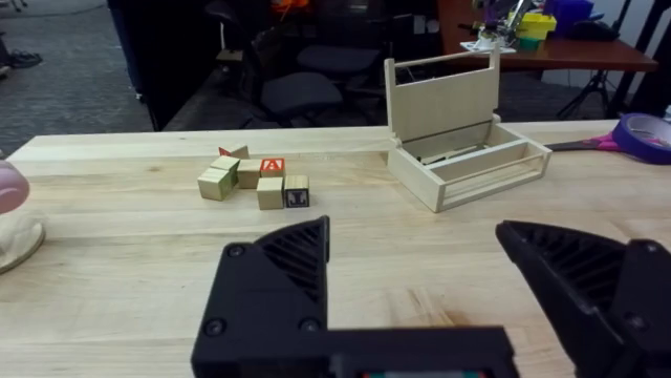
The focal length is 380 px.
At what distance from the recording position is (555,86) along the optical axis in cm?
266.1

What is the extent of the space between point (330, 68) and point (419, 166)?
1574 mm

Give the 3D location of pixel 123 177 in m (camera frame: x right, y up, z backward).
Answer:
(-0.293, 0.021, -0.536)

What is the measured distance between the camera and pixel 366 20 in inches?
82.40

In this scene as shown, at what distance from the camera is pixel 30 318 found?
35.5cm

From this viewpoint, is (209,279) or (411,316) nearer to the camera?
(411,316)

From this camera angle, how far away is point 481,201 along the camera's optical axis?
1.581ft

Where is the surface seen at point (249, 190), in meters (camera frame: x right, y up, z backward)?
(-0.110, 0.003, -0.506)

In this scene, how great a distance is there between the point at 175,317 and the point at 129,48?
193.7 cm

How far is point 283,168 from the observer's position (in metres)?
0.485

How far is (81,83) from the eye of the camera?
108.68 inches

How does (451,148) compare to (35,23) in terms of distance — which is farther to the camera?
(35,23)

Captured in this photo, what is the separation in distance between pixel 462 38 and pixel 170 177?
1186 millimetres

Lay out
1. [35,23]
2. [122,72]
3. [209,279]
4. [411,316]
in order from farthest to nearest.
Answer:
[35,23]
[122,72]
[209,279]
[411,316]

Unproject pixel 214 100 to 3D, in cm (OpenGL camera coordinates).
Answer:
(-78.1, 61.4, -253.1)

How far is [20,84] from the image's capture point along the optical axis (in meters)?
2.750

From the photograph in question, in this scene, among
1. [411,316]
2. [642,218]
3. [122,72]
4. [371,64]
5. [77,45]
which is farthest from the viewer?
[77,45]

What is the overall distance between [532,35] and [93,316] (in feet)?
4.646

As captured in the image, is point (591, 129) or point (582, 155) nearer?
point (582, 155)

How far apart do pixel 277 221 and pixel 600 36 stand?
1497 millimetres

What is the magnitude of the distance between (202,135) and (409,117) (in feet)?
1.121

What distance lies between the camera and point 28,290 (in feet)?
1.249

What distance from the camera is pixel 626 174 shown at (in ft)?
1.706
